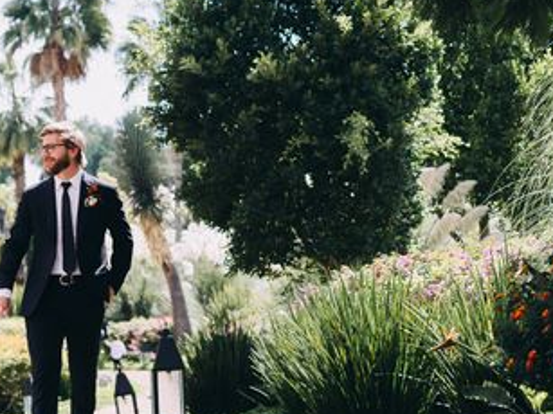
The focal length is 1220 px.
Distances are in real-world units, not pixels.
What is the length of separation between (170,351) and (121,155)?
65.7 feet

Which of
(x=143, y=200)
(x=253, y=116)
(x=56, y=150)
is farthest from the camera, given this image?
(x=143, y=200)

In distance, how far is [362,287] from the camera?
330 inches

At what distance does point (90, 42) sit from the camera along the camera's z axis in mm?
38191

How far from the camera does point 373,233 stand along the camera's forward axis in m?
21.4

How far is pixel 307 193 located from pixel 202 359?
9756 millimetres

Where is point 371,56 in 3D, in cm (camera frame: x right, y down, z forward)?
(172, -271, 2180)

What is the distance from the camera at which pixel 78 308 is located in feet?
23.2

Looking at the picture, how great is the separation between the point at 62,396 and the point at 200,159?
6276 millimetres

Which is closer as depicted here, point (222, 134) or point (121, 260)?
point (121, 260)

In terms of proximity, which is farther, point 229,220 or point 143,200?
point 143,200

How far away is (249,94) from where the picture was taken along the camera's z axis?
70.3 ft

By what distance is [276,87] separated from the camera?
2122cm

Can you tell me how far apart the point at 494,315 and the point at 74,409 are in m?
2.51

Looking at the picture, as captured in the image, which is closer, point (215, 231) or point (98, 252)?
point (98, 252)

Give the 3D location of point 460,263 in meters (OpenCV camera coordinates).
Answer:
(1.62, 0.50, 10.71)

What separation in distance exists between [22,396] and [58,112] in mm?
26368

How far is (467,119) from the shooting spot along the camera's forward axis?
28.8 meters

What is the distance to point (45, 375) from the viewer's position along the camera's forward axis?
7.05 meters

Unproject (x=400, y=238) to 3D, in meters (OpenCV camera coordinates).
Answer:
(2.24, 0.57, 21.90)

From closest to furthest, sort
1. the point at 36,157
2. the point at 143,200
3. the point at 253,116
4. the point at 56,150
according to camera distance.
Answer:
the point at 56,150 → the point at 253,116 → the point at 143,200 → the point at 36,157

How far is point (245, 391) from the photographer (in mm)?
12152

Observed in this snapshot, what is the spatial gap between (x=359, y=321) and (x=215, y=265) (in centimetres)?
1607
